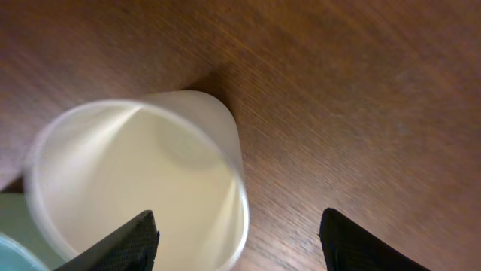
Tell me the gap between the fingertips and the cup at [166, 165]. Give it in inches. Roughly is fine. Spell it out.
three inches
